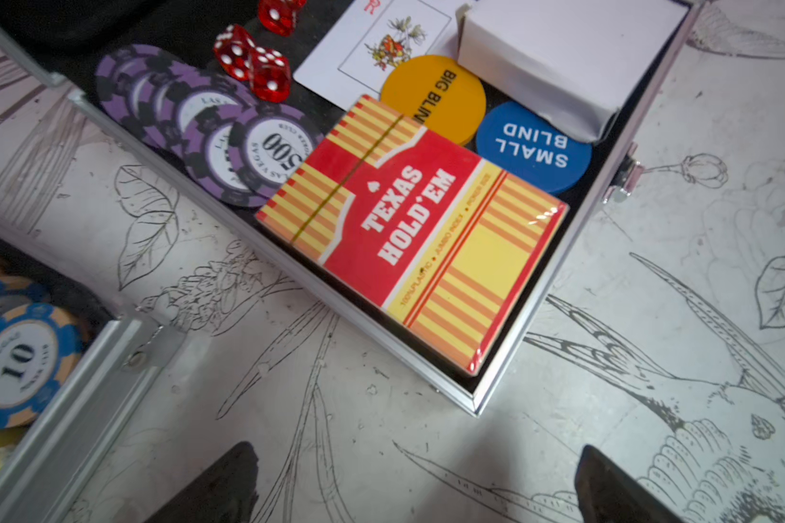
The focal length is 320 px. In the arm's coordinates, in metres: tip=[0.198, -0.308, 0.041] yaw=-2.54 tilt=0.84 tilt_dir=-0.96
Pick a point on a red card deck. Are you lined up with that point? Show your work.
Red card deck: at (414, 232)
Spot straight below the gripper: (419, 451)
Error right in the image ~ 0.000 m
Error up in the image ~ 0.067 m
Image right, in the arm's axes = (cos(yaw), sin(yaw)) = (cos(-2.54), sin(-2.54)) = (-0.824, -0.566)
Image up, in the arm's axes = (-sin(yaw), cos(yaw)) = (0.566, -0.824)
Move = error right * image right + error up * image up = 0.000 * (-0.824, -0.566) + 0.067 * (0.566, -0.824) = (0.038, -0.055) m
New position = tip + move = (0.198, -0.308) + (0.038, -0.055) = (0.236, -0.363) m
Length of the move = sqrt(0.038**2 + (-0.055)**2) = 0.067 m
Lined up (within 0.02 m)? 0.067 >= 0.02, so no
